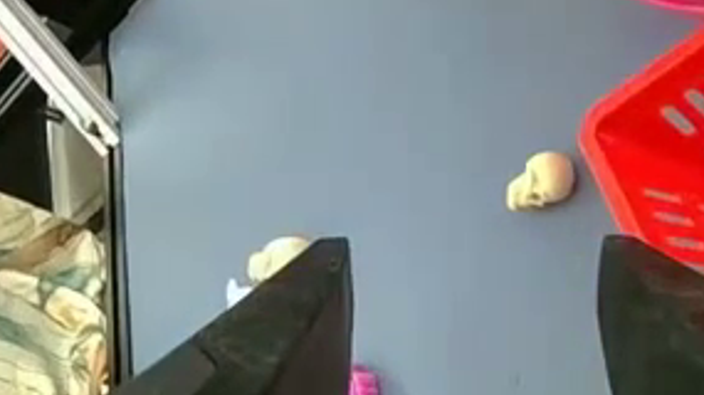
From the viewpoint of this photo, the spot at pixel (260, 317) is 7.9 centimetres away.
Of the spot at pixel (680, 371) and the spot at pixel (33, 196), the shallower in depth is the spot at pixel (680, 371).
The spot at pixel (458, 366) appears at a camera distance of 27.7 centimetres.
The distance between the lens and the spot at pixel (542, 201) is 26.0 centimetres.
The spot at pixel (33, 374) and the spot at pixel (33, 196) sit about 52.3 centimetres from each other.
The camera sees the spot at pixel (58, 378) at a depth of 213.4 centimetres.
